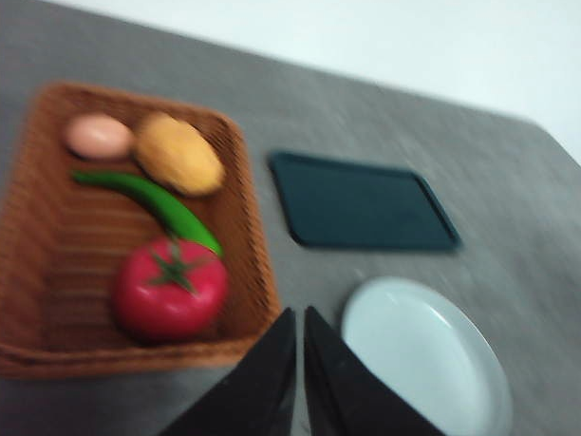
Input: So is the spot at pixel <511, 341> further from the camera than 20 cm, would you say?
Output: yes
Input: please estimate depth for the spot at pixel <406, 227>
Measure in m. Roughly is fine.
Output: 0.59 m.
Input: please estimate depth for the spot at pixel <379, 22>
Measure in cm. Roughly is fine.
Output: 78 cm.
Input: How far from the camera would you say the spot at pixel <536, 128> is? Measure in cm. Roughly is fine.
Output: Somewhere near 110 cm.
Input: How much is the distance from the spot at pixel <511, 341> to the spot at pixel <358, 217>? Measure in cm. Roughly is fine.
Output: Close to 24 cm.
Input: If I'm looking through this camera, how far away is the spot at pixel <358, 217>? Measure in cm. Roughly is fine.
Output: Looks like 56 cm.
